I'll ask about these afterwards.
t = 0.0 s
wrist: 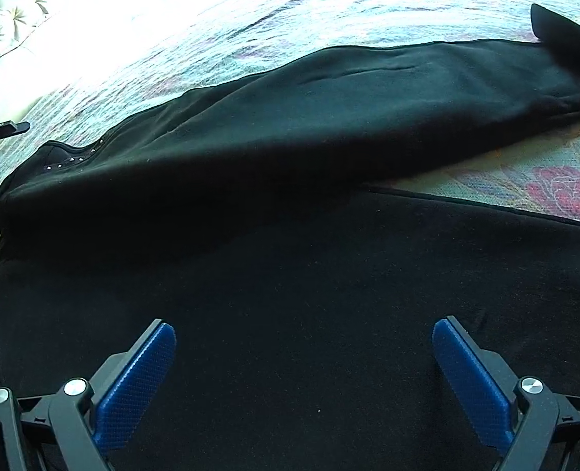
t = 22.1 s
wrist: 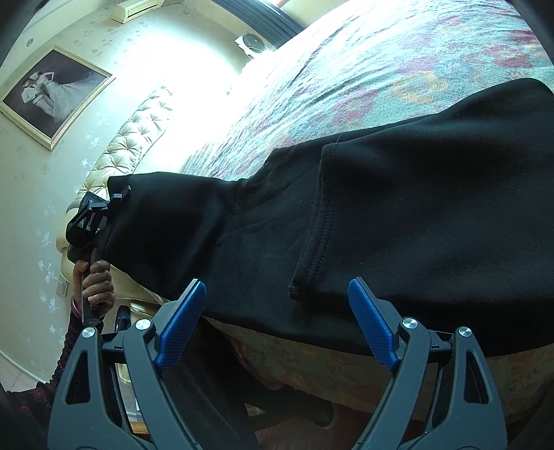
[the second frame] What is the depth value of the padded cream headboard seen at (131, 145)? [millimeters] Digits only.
1016

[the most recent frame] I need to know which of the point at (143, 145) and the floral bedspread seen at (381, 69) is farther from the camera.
point at (143, 145)

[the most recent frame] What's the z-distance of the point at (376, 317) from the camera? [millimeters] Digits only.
77

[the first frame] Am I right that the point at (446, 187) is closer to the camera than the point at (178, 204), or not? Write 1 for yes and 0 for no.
1

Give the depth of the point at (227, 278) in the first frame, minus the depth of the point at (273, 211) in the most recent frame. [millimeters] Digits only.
-94

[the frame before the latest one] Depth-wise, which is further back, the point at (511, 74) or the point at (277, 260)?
point at (511, 74)

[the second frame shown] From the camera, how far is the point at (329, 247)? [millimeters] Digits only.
157

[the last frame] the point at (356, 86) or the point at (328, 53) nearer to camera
point at (356, 86)

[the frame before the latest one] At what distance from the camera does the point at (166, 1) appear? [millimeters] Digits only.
1219

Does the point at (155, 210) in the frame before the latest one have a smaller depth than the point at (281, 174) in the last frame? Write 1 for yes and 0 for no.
1

